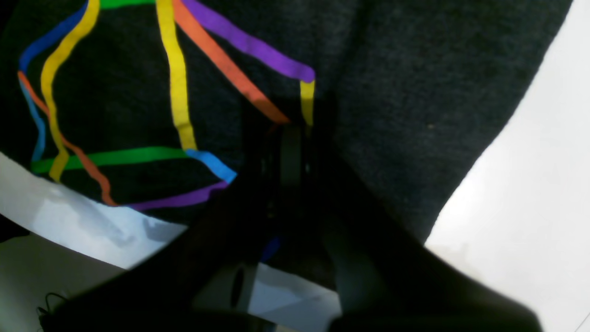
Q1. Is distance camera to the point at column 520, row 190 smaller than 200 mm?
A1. Yes

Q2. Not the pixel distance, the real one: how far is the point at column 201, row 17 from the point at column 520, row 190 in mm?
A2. approx 149 mm

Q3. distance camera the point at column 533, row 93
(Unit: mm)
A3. I'd say 95 mm.

